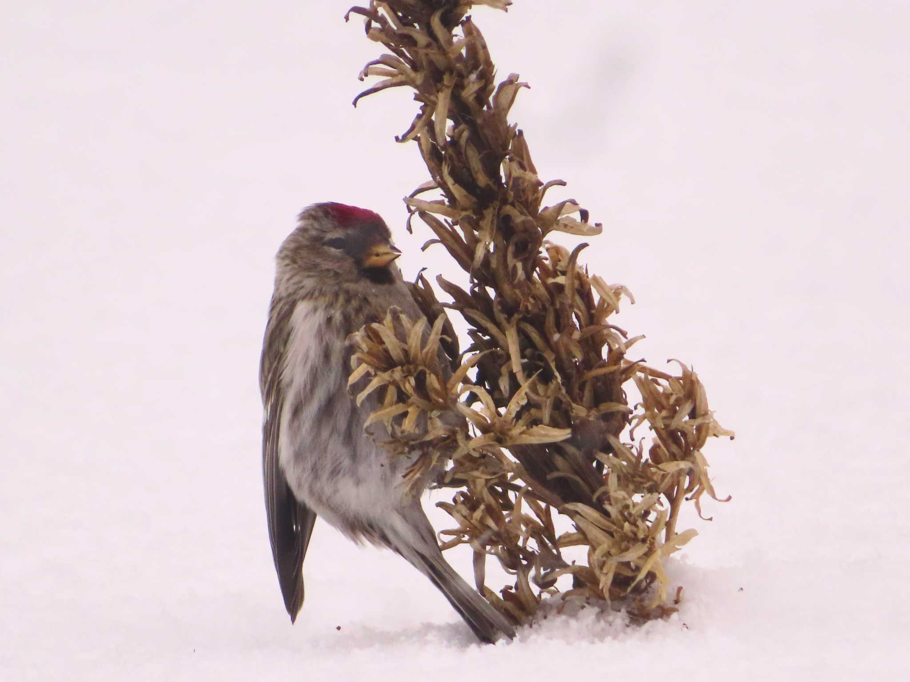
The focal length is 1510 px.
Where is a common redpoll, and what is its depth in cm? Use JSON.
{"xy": [329, 414], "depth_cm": 36.1}
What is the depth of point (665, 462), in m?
0.296
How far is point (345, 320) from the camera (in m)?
0.363
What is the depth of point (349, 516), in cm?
37.0
